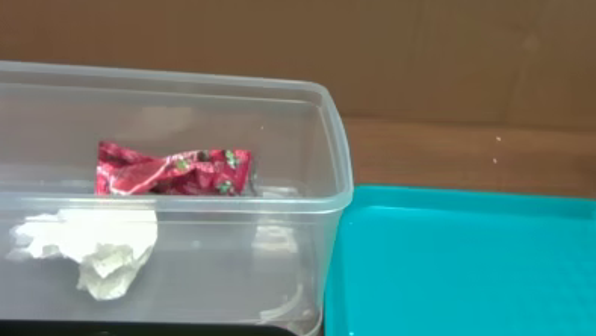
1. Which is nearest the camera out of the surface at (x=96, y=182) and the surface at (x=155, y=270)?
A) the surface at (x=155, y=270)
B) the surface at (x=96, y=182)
A
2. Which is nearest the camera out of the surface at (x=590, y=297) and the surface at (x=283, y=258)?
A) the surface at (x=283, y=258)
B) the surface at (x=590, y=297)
A
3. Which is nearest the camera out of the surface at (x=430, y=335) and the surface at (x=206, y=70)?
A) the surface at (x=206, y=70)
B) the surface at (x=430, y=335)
B
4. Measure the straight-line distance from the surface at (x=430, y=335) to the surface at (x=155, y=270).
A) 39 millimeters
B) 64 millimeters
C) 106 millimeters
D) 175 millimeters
D
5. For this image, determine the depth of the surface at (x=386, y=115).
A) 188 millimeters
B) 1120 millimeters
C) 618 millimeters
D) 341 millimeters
C
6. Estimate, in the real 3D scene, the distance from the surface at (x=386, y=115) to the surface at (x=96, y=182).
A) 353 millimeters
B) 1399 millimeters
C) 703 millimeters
A
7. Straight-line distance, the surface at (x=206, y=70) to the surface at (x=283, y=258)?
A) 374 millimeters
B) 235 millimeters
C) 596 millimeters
A
